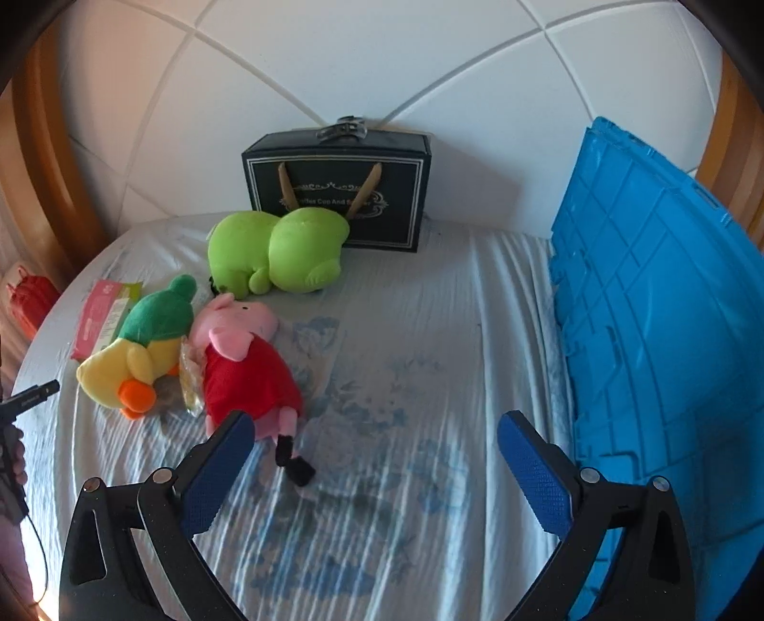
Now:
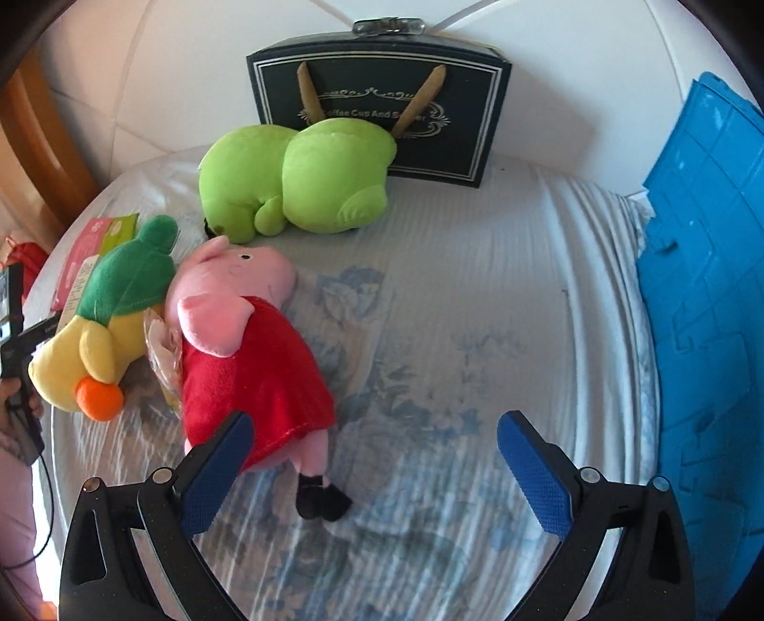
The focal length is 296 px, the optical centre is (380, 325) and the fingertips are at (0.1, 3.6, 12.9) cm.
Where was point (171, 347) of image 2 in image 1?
[198, 361]
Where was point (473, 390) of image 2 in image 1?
[401, 396]
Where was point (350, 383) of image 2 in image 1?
[314, 393]
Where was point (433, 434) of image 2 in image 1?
[372, 426]
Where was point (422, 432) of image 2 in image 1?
[364, 424]
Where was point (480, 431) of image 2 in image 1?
[406, 424]
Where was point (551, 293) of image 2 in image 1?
[467, 327]
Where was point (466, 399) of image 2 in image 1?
[395, 402]
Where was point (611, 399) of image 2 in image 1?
[521, 401]
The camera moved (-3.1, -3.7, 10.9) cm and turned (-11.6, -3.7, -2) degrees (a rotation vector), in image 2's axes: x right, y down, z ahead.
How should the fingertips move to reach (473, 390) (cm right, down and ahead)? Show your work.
Same point in image 1: (401, 396)
Lens distortion: too large to triangulate
Estimated depth ≈ 22.0 cm
Right of the camera ≈ 7.4 cm
Down from the camera ≈ 5.1 cm
Offset = (right, down, depth) - fingertips = (7.4, 5.1, 22.0) - (0.1, 3.6, 12.9) = (7.3, 1.5, 9.1) cm
Between the fingers? no
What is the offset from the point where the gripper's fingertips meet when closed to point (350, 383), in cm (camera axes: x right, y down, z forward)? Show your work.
Same point in image 1: (314, 393)
Lens distortion: small
Corrected for the turn = (314, 393) rotated by (11.6, 3.7, 2) degrees = (334, 330)
Shift in y = 330 - 383 = -53 px
Pixels from centre = 330 - 325 = 5 px
Depth = (focal length × move down - pixels from centre × move ahead) / shift = (296 × (-3.7) - 5 × 10.9) / (-53) = (-1095.2 - 54.5) / (-53) = -1149.7 / (-53) = 21.7 cm
Right of the camera = (x - centre x) × depth / focal length = (350 - 380) × 21.7 / 296 = -2.2 cm
Down from the camera = (y - centre y) × depth / focal length = (383 - 325) × 21.7 / 296 = 4.3 cm
Offset = (right, down, depth) - fingertips = (-2.2, 4.3, 21.7) - (0.1, 3.6, 12.9) = (-2.3, 0.7, 8.8) cm
Between the fingers? no
